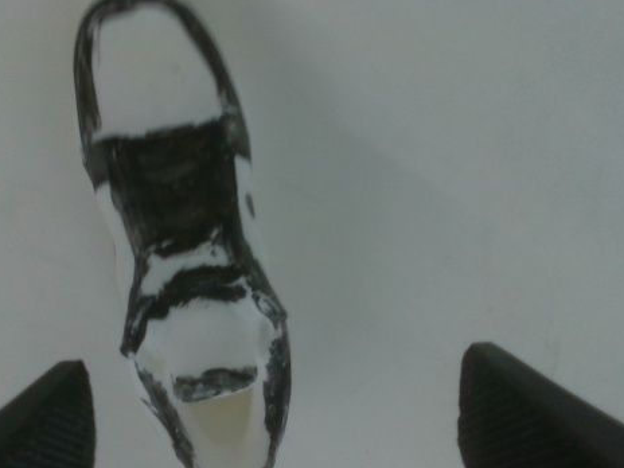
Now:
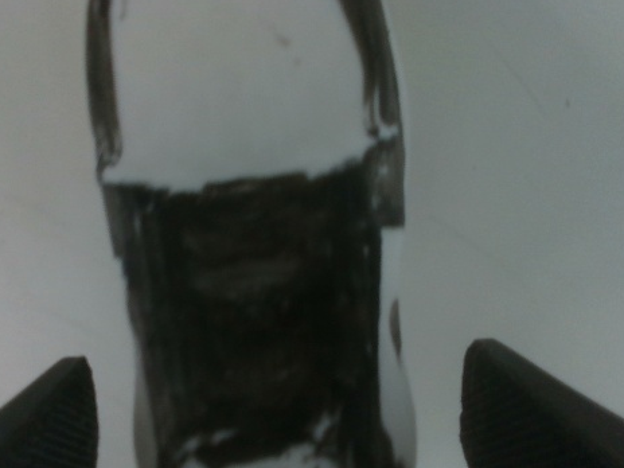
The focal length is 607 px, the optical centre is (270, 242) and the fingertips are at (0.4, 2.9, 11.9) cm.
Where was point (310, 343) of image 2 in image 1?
[203, 199]
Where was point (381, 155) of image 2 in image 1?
[229, 119]
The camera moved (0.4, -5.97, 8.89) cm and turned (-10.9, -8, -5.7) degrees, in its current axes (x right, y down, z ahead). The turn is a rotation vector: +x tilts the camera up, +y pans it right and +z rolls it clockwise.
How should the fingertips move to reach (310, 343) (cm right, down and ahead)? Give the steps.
Same point in image 1: (203, 199)
Lens distortion: small
Corrected for the turn = (203, 199) rotated by (10.9, 8, 5.7) degrees = (298, 78)
Parallax in y = 78 - 343 = -265 px
Pixels from centre = 78 - 242 = -164 px
Depth = (focal length * move down - pixels from centre * move ahead) / parallax = (607 * (-5.97) - (-164) * 8.89) / (-265) = (-3623.79 - (-1457.96)) / (-265) = -2165.83 / (-265) = 8.2 cm
Right of the camera = (x - centre x) * depth / focal length = (310 - 270) * 8.2 / 607 = 0.5 cm
Down from the camera = (y - centre y) * depth / focal length = (343 - 242) * 8.2 / 607 = 1.4 cm
From the fingertips = (right, down, depth) - fingertips = (0.5, 1.4, 8.2) - (0.4, 2.9, 11.9) = (0.1, -1.5, -3.7) cm
If I closed now, would that point be between the fingertips? no
